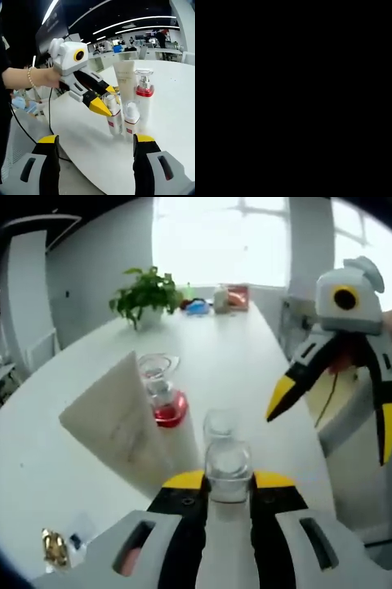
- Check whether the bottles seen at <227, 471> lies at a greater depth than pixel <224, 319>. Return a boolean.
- false
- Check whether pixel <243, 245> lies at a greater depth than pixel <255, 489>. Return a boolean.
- true
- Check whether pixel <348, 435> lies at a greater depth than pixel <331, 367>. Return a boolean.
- true
